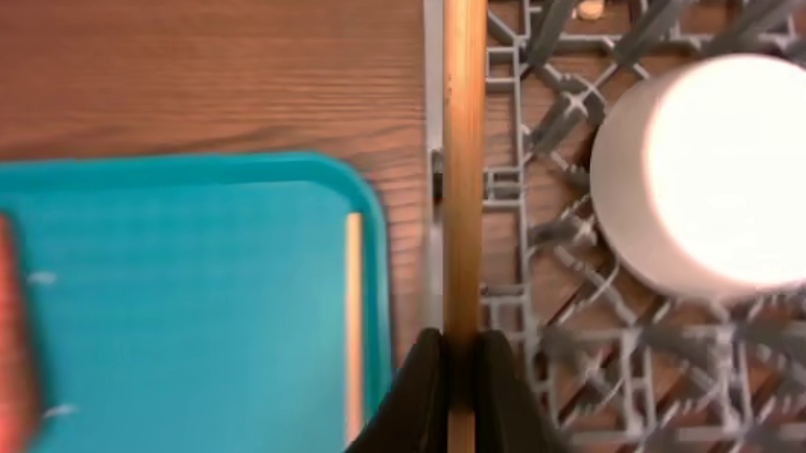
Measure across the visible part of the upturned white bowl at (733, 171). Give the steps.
True span ≈ 10.1 cm
Edges: (705, 59), (758, 295)
Apparent span = √((758 - 705)² + (295 - 59)²) = 242 px
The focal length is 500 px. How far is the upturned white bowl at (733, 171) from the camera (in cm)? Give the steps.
Distance from the camera = focal length · true span / apparent span = 500 · 10.1 / 242 = 20.9 cm
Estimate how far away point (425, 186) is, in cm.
29.5
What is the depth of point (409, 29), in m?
0.311
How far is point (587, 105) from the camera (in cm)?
27.4
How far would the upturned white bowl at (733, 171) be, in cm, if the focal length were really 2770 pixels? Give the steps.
Distance from the camera = focal length · true span / apparent span = 2770 · 10.1 / 242 = 115.6 cm
